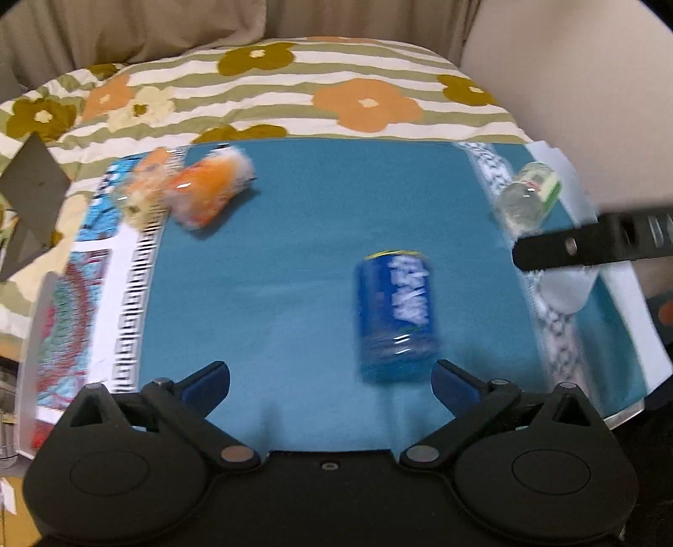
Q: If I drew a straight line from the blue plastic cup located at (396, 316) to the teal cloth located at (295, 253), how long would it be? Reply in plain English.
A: The direct distance between the blue plastic cup located at (396, 316) and the teal cloth located at (295, 253) works out to 13.0 centimetres.
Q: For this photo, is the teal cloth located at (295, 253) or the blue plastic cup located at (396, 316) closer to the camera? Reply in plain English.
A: Comparing how far the teal cloth located at (295, 253) and the blue plastic cup located at (396, 316) are from the camera, the nearer is the blue plastic cup.
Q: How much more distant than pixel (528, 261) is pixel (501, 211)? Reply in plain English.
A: Along the depth axis, pixel (501, 211) lies beyond pixel (528, 261) by 19.1 centimetres.
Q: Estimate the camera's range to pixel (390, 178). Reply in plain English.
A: Seen from the camera, pixel (390, 178) lies at a depth of 35.3 centimetres.
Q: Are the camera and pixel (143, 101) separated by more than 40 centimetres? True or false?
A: True
